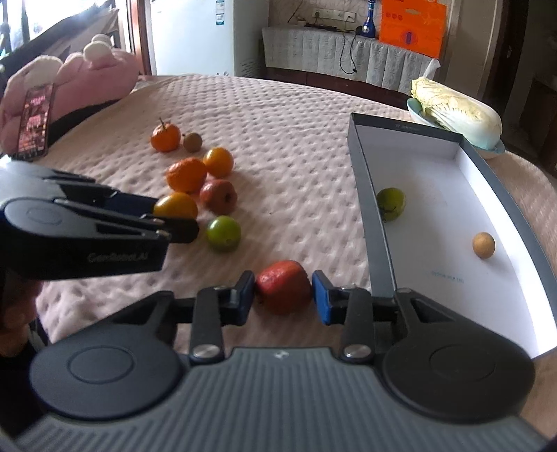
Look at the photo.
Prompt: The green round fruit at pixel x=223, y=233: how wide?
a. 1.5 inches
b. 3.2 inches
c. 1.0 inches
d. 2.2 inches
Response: c.

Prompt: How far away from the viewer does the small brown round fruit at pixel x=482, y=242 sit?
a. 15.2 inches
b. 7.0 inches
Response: b.

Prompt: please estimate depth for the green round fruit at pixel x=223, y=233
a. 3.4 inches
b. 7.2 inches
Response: b.

